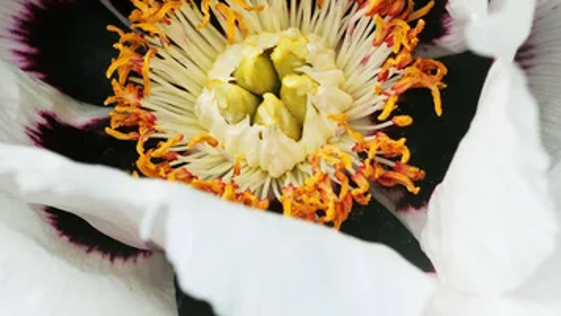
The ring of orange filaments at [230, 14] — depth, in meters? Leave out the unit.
0.386

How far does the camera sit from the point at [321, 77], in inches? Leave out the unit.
15.0

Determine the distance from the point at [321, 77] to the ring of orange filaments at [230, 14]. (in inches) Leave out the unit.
0.8

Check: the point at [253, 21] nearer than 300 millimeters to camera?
no

